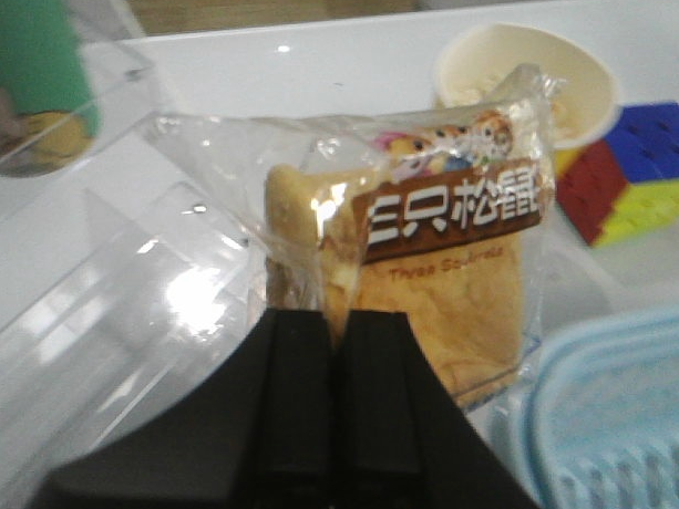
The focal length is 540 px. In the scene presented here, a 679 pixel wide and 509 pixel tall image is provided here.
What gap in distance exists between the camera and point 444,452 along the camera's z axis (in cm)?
7.6

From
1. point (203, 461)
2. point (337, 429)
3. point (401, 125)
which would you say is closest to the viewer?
point (203, 461)

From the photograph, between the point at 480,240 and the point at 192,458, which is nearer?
the point at 192,458

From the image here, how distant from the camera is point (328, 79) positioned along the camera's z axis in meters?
0.60

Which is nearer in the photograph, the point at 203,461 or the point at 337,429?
the point at 203,461

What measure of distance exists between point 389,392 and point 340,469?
0.052 feet

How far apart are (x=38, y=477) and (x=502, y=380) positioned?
352 mm

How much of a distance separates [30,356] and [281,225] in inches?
14.95

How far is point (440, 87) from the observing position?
14.10 inches

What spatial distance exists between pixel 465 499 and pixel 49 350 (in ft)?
1.41

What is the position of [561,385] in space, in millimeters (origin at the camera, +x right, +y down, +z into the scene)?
(96, 57, 241)

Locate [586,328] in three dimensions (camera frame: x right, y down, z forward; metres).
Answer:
(0.114, 0.034, 0.256)

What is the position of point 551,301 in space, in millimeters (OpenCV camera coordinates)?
(182, 40, 473)

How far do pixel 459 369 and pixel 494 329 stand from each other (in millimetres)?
15

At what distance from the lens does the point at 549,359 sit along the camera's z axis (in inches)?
9.64

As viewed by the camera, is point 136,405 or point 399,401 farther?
point 136,405

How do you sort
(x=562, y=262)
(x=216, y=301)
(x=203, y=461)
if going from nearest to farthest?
(x=203, y=461) → (x=216, y=301) → (x=562, y=262)

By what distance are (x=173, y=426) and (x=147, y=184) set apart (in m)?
0.47

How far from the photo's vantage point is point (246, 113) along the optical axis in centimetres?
56.8

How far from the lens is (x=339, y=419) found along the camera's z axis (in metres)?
0.09

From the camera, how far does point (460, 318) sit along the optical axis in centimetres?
14.2

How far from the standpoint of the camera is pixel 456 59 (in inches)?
14.83

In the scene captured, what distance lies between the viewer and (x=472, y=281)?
140mm
